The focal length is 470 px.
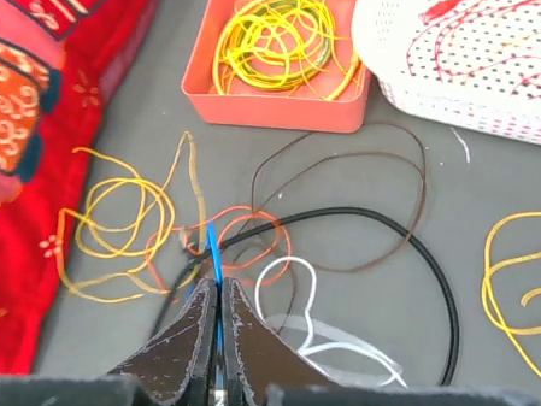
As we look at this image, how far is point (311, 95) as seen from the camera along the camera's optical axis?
0.52 meters

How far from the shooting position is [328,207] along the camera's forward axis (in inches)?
18.37

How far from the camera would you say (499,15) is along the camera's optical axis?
50.8 cm

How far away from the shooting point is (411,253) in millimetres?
437

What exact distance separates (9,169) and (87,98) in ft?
0.38

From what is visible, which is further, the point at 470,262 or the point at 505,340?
the point at 470,262

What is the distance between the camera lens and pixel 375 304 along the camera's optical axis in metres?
0.42

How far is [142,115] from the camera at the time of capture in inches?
22.02

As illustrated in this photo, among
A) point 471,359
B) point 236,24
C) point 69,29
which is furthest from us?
point 236,24

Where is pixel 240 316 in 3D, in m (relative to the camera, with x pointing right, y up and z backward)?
(-0.007, -0.026, -0.107)

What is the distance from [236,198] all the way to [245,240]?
0.05m

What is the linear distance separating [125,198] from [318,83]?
246 millimetres

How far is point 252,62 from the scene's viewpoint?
1.777ft

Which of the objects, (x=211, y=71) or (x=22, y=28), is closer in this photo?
(x=22, y=28)

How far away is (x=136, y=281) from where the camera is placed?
0.48 metres

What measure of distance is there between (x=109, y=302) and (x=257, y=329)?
417mm

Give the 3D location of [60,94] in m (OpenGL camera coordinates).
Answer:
(-0.223, 0.116, -0.489)
